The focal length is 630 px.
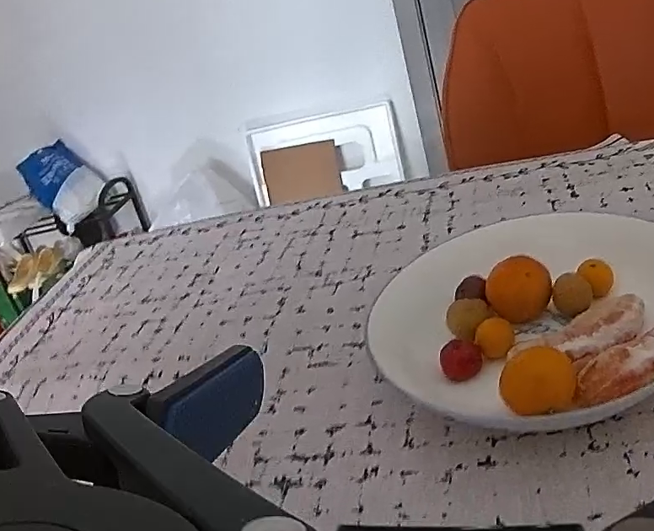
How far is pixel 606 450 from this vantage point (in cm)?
27.5

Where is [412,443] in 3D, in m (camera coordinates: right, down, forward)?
(0.043, 0.095, 0.325)

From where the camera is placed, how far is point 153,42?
1.87 m

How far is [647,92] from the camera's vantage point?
78.5 centimetres

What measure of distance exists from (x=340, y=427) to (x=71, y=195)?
1.83 meters

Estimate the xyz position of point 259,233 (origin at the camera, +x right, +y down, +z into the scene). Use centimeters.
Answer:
(-7.0, -3.2, 64.3)

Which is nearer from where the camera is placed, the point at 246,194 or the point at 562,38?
the point at 562,38

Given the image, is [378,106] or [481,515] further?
[378,106]

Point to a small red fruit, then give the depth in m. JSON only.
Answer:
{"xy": [461, 359], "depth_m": 0.344}

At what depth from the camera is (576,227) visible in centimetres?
40.6

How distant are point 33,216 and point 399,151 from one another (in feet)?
4.22

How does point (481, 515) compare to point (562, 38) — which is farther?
point (562, 38)

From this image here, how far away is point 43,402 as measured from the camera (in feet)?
1.49

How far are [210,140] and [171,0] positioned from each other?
46.5 cm

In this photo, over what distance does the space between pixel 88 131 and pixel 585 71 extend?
175.4 cm

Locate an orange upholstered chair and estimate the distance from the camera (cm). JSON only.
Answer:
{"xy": [603, 67], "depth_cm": 80.4}

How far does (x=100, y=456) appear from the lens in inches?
3.44

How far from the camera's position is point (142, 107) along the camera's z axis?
1.98 meters

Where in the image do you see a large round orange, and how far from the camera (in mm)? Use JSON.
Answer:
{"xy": [517, 290], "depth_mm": 362}

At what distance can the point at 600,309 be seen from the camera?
337mm
